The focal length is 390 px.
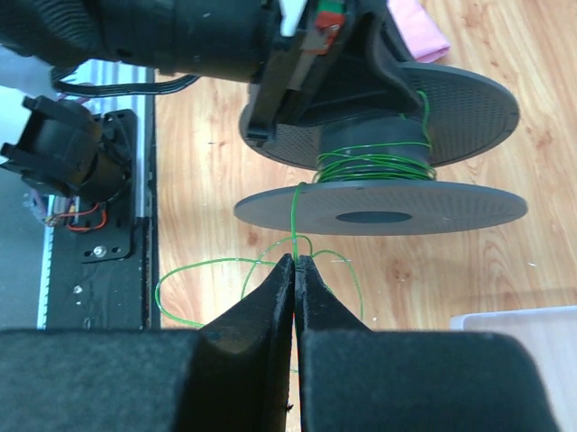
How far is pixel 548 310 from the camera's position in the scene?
37.2 cm

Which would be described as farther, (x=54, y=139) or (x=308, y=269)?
(x=54, y=139)

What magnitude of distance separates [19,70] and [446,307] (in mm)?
668

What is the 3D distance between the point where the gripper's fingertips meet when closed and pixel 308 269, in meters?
0.023

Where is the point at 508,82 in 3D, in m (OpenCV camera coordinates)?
(0.266, -0.162, 0.447)

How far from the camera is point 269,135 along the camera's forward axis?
0.188 meters

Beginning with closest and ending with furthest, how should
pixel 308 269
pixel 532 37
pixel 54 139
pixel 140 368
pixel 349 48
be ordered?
pixel 140 368 → pixel 308 269 → pixel 349 48 → pixel 54 139 → pixel 532 37

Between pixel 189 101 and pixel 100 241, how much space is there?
211mm

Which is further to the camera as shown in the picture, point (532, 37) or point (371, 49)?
point (532, 37)

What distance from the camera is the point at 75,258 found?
1.582ft

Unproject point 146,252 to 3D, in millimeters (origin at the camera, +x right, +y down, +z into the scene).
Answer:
(-170, 44, 479)

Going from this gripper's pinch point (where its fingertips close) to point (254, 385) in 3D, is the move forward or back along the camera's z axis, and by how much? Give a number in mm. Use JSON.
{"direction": "back", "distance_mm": 99}

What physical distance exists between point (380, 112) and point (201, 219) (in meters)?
0.303

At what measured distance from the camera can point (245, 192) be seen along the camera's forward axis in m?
0.473

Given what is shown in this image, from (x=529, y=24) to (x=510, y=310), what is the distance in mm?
355

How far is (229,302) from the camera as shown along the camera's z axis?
1.440 feet

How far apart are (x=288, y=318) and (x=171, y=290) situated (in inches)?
15.64

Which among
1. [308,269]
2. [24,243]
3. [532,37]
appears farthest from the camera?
[24,243]

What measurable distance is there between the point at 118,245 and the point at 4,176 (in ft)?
0.683

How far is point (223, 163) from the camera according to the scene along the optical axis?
488mm

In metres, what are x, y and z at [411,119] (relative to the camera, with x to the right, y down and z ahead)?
(0.079, -0.062, 0.244)

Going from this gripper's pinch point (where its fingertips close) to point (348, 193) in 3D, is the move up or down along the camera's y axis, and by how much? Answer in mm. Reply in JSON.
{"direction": "up", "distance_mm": 30}

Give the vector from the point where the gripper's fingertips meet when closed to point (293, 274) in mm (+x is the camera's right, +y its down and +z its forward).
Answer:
(-2, 0, -25)

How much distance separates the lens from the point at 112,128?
20.28 inches

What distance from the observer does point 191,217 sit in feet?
1.563

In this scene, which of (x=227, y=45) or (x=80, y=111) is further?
(x=80, y=111)

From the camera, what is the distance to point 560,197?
40.1cm
